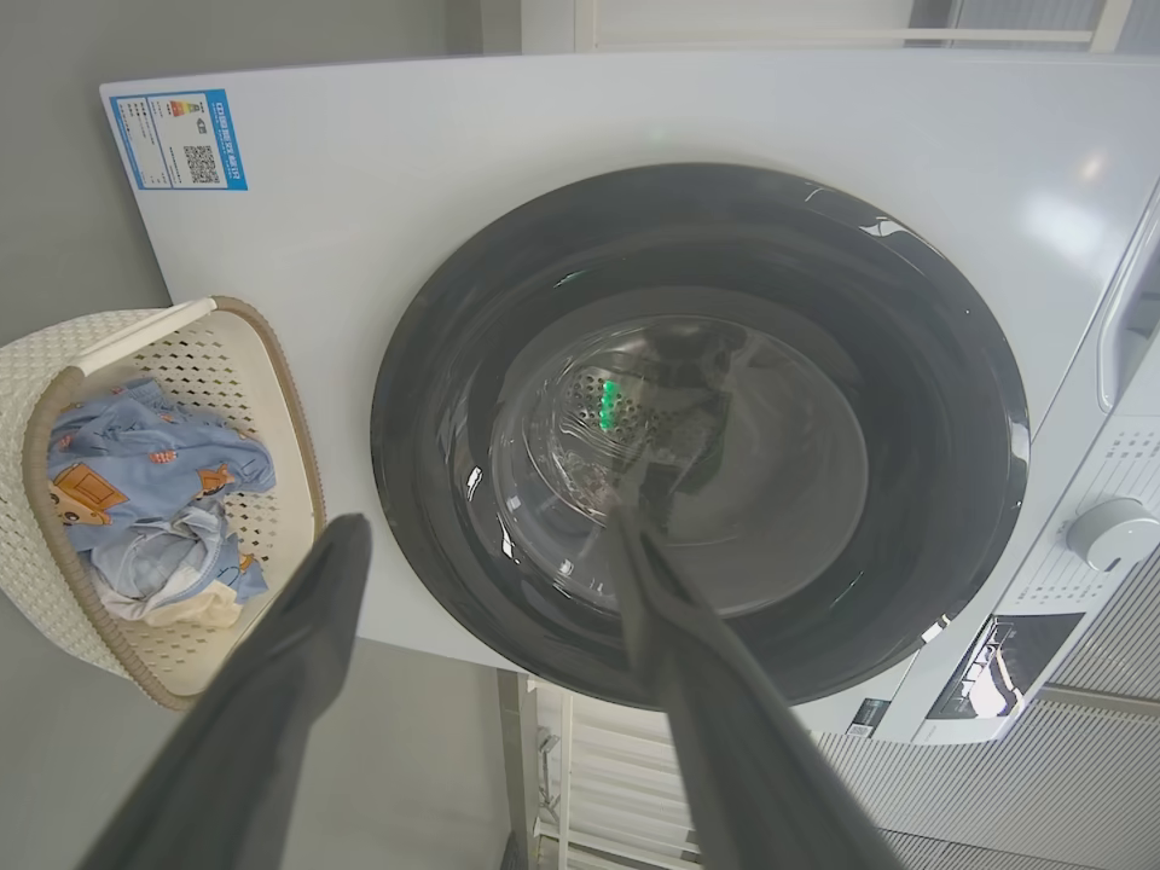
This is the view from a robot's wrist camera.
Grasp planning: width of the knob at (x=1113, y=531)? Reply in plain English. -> The span of the knob at (x=1113, y=531) from edge to edge is 0.053 m.
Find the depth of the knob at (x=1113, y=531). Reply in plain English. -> Along the camera's viewing axis, the knob at (x=1113, y=531) is 0.383 m out.
